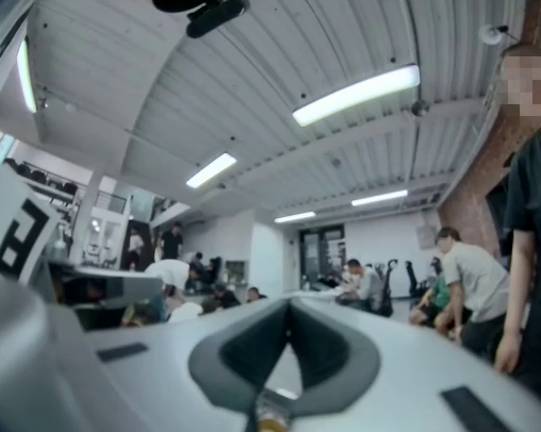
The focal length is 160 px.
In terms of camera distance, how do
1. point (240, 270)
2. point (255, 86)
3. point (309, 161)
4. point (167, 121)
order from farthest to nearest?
point (240, 270) → point (309, 161) → point (167, 121) → point (255, 86)

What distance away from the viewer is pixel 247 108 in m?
1.734

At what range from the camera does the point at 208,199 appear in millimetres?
3849

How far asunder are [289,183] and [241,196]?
1.325 meters

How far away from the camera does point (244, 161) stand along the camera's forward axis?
2731 mm

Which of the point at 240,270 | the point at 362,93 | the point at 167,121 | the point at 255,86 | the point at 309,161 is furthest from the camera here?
the point at 240,270

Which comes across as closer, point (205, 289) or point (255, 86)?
point (255, 86)

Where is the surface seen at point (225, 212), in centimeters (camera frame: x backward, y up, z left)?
(-511.9, 12.3, 146.0)

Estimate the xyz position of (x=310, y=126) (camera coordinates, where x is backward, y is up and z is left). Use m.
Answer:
(-1.932, 1.208, -0.509)

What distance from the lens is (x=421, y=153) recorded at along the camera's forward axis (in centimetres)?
200.3

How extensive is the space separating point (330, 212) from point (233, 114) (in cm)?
347.6

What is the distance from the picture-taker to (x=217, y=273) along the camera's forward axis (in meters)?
4.523

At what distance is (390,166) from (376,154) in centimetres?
54.0

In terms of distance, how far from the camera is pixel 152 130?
1979 mm

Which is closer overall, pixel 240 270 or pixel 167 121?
pixel 167 121

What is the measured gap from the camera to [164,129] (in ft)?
6.523

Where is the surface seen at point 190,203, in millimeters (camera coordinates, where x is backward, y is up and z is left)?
(-4011, 322, 2098)

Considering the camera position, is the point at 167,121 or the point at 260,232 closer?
the point at 167,121

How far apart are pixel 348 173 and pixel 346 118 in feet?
4.548

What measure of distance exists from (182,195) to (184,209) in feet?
3.113

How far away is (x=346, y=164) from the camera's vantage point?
2.630 m

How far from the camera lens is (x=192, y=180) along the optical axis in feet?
8.365

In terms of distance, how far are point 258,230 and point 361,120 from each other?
3.532m
